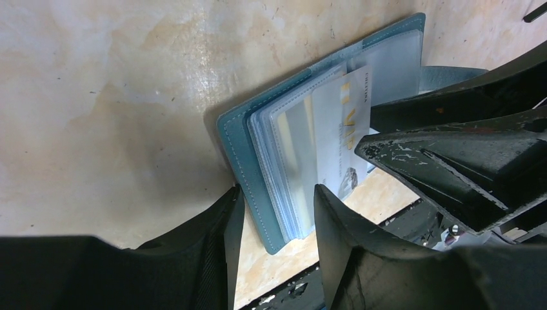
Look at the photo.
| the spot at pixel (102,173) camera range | 11 centimetres |
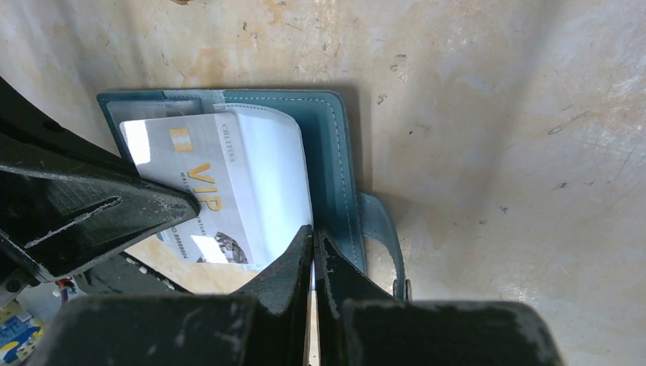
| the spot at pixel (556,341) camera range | 12 centimetres |
